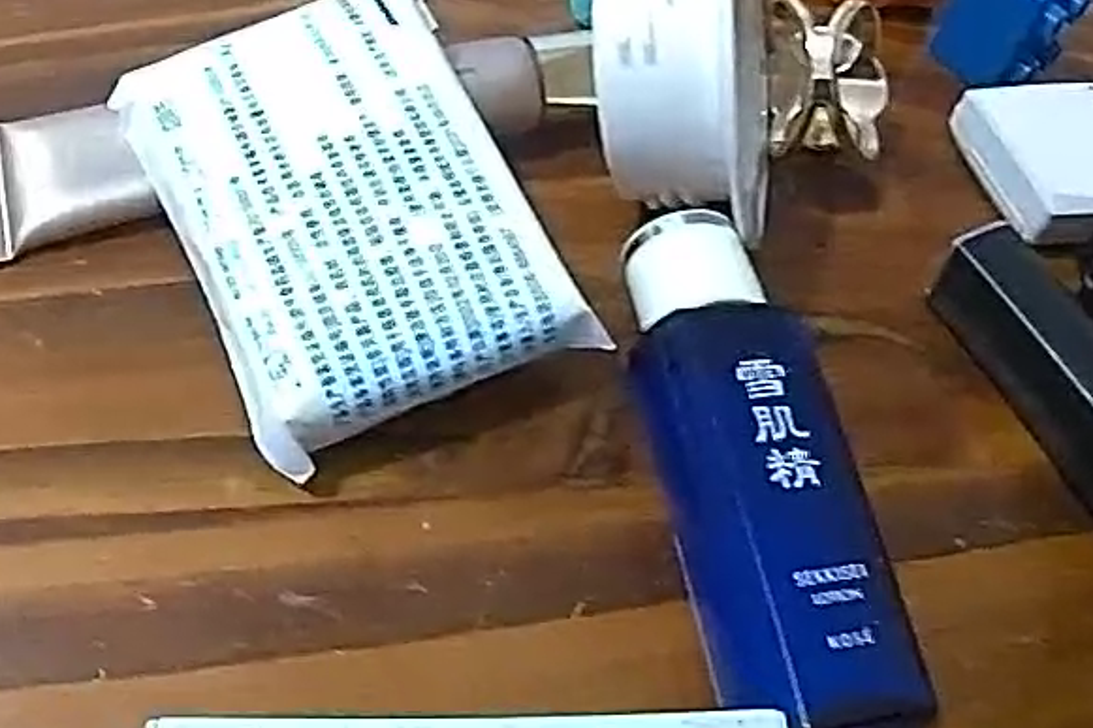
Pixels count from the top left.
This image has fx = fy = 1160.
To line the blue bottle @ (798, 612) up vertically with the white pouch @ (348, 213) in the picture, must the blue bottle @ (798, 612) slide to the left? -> yes
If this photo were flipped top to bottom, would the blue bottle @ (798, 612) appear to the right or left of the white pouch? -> right
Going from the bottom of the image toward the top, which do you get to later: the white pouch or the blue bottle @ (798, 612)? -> the white pouch
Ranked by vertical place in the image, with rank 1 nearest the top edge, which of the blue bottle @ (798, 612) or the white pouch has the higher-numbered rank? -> the blue bottle
